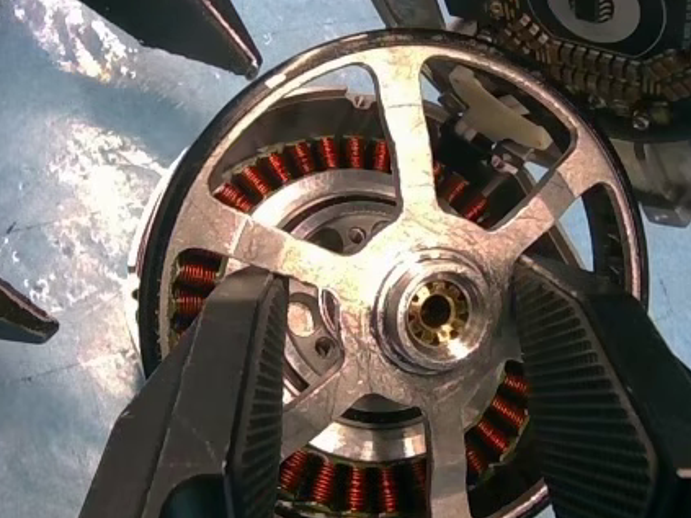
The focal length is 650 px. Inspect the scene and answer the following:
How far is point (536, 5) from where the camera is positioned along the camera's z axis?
0.359ft

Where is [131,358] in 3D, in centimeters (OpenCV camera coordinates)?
(-5.0, 2.3, 15.2)

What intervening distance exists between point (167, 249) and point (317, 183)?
0.04m

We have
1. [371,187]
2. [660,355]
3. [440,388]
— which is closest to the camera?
[660,355]

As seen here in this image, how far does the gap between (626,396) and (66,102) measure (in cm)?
15.6

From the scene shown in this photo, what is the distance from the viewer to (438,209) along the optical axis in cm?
10.2

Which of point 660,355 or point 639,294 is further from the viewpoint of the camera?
point 639,294

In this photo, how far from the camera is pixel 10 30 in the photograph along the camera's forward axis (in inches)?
6.75

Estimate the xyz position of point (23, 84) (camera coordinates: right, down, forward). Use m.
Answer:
(-0.087, -0.047, 0.167)

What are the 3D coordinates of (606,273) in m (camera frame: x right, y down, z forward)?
(0.049, 0.003, 0.122)

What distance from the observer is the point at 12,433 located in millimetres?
141

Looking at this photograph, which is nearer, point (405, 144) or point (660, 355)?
point (660, 355)

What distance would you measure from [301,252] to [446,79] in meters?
0.05

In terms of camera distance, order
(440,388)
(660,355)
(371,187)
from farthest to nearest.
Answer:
(371,187) → (440,388) → (660,355)

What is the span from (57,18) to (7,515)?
0.13 meters

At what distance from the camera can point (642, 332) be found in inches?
3.04

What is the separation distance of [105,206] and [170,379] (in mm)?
105

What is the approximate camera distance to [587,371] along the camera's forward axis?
77mm

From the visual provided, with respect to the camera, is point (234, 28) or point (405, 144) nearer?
point (405, 144)

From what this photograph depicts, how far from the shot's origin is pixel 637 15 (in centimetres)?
10.1

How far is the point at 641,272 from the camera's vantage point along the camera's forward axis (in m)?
0.12

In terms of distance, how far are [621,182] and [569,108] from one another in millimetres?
16

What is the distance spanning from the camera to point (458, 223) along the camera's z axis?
0.336 feet
